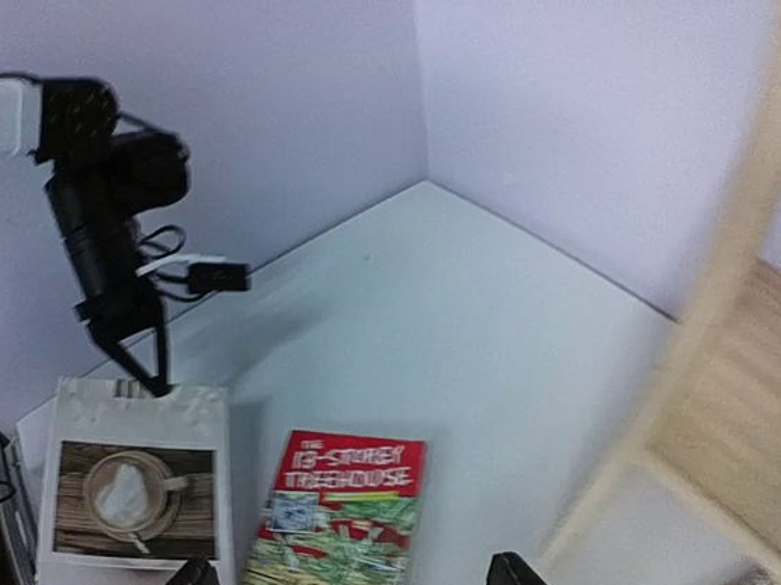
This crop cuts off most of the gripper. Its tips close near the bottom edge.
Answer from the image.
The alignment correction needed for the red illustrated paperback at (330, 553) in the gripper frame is 0.018 m to the left and 0.230 m down.
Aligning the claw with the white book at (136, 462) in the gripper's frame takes 0.174 m to the left and 0.159 m down.
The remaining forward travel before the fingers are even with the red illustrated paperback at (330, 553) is 0.189 m.
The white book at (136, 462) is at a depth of 0.353 m.
